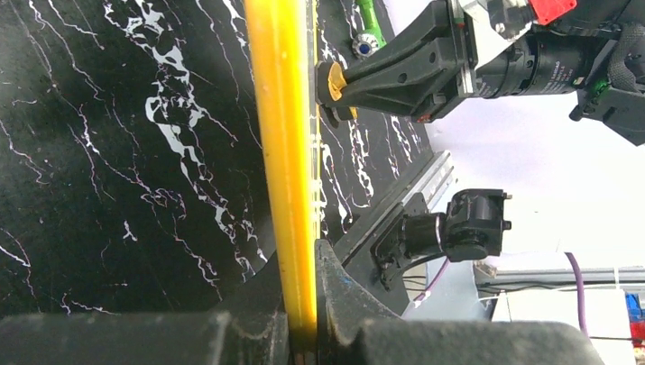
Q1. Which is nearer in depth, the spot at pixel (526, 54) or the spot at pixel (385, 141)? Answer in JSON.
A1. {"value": "spot at pixel (526, 54)"}

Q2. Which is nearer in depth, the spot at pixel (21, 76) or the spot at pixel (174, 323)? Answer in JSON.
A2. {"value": "spot at pixel (174, 323)"}

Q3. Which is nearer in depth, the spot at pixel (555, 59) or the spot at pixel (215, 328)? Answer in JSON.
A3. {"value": "spot at pixel (215, 328)"}

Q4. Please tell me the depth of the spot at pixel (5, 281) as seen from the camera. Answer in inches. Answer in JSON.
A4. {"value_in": 8.2}

